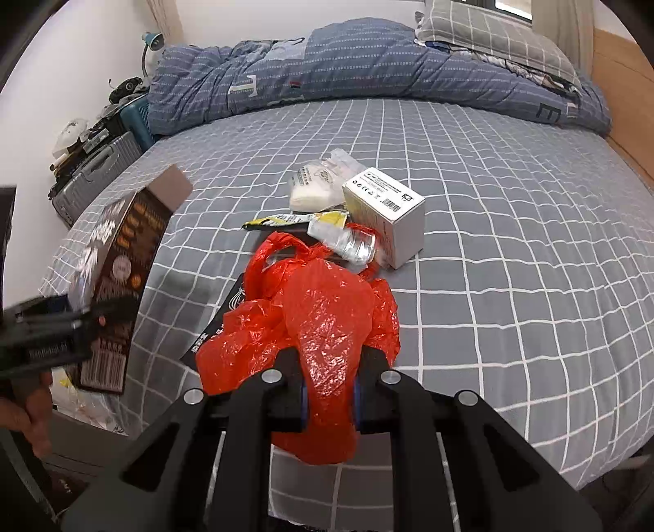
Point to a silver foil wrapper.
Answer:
(351, 241)

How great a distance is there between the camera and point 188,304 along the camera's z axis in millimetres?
241

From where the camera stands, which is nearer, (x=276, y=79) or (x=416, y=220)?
(x=416, y=220)

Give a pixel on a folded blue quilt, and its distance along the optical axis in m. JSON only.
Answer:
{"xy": [367, 74], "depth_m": 0.604}

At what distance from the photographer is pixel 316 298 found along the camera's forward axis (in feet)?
0.338

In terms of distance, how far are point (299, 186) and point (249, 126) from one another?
1.748ft

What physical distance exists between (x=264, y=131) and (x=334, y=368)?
66.6cm

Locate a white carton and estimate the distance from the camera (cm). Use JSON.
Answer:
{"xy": [388, 213], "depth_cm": 19.2}

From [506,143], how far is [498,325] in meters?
0.479

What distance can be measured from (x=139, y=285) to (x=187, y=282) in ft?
0.432

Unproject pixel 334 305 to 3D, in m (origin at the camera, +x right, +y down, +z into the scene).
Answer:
(0.000, 0.015, 0.101)

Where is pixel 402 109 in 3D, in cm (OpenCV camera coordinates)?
(19.5, -44.4, 59.6)

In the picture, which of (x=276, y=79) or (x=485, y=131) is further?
(x=276, y=79)

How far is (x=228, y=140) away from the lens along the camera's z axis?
596 millimetres

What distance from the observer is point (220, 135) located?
0.649 meters

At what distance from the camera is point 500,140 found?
17.03 inches

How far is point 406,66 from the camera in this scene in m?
0.561

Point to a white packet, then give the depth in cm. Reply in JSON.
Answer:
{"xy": [314, 192], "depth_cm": 28.5}

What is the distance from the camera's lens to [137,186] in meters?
0.514

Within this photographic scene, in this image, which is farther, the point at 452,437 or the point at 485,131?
the point at 485,131

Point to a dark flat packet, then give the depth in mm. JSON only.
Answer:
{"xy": [216, 321], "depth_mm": 220}

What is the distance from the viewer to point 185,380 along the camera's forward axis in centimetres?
17.9

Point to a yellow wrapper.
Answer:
(294, 221)
